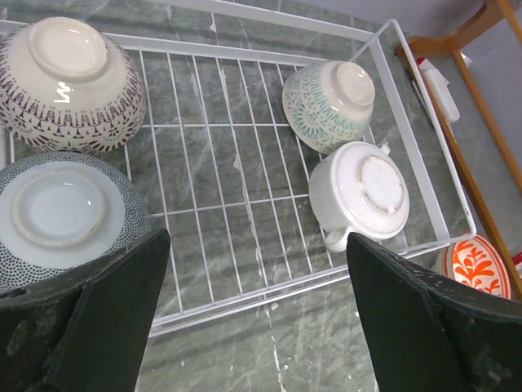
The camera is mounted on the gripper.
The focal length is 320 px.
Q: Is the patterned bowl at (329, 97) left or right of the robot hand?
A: Right, no doubt.
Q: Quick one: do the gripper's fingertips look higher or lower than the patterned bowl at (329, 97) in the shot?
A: The gripper's fingertips are lower in the shot.
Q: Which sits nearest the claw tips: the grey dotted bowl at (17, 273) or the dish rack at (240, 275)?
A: The grey dotted bowl is nearest.
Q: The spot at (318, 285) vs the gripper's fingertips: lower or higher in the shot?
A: In the shot, the spot at (318, 285) appears lower than the gripper's fingertips.
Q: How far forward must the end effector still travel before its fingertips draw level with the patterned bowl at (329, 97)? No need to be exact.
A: 21 centimetres from the fingertips.
